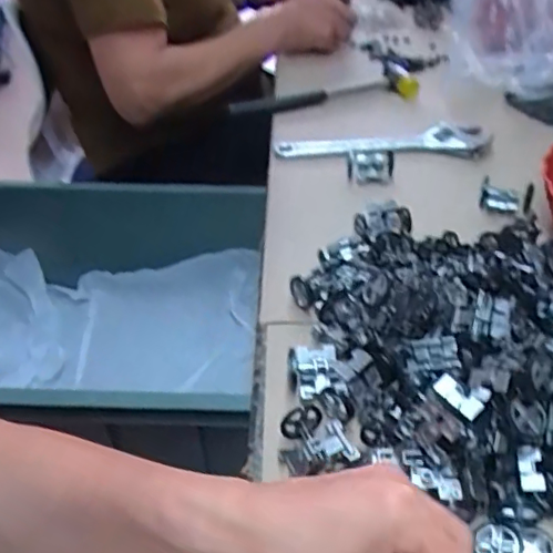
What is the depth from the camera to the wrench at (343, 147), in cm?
69.6
